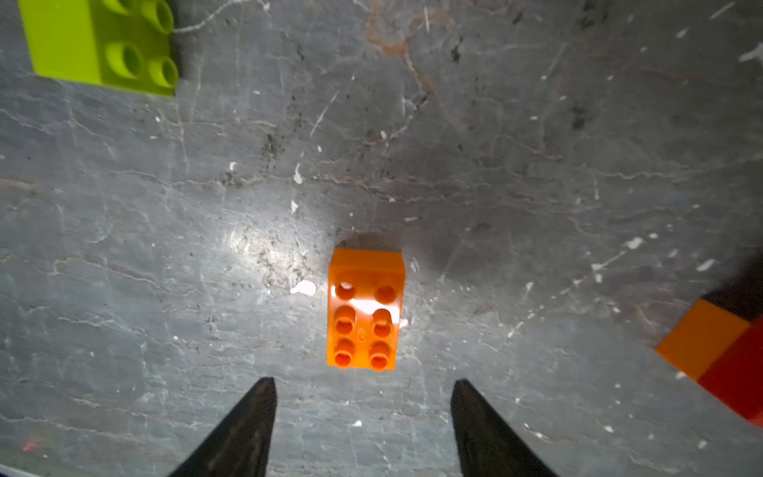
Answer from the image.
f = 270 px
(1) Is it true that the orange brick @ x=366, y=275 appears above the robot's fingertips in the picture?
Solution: Yes.
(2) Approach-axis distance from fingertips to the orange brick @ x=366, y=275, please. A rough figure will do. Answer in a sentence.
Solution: The orange brick @ x=366, y=275 is 1 inch ahead.
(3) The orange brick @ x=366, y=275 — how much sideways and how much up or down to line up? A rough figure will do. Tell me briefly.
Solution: 0 inches left and 1 inch up in the gripper frame.
